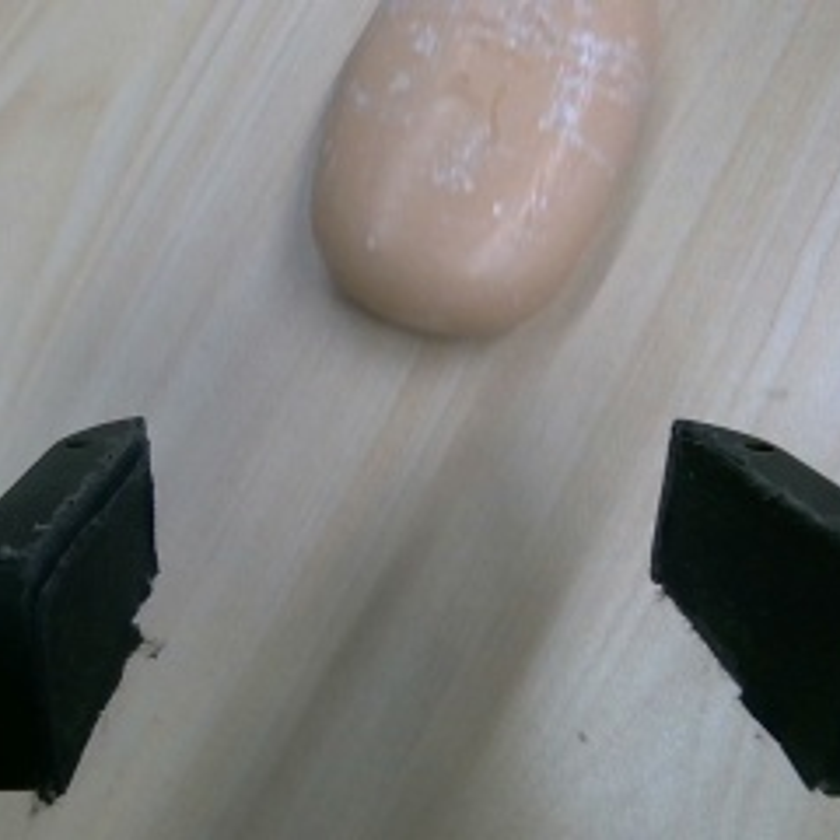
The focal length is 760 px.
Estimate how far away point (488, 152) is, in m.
0.139
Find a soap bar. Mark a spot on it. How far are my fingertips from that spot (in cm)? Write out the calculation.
Where the fingertips would meet: at (404, 470), depth ≈ 11.4 cm
Soap bar: at (491, 89), depth ≈ 14.0 cm
Forward = object depth - fingertip depth = 14.0 - 11.4 = 2.6 cm
Right of the fingertips ≈ 1.9 cm
Down from the fingertips ≈ -6.9 cm
Total distance = sqrt(forward^2 + right^2 + down^2) = sqrt(2.6^2 + 1.9^2 + (-6.9)^2) = 7.6 cm
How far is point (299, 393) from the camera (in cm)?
16.2
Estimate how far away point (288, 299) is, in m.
0.165
